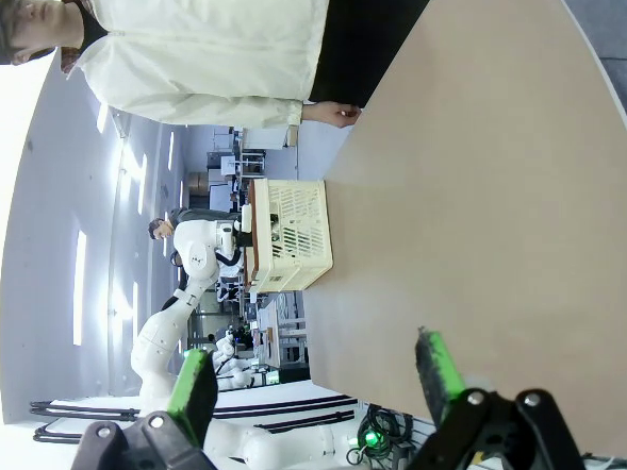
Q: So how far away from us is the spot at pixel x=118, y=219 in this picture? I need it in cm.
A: 429.0cm.
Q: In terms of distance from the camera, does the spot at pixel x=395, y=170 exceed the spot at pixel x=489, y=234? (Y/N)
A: Y.
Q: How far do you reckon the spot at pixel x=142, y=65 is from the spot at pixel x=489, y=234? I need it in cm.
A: 75.9cm.
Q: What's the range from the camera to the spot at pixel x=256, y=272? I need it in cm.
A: 98.4cm.
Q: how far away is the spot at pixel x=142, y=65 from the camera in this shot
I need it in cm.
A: 73.0cm.
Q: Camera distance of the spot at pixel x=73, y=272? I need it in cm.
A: 293.8cm.
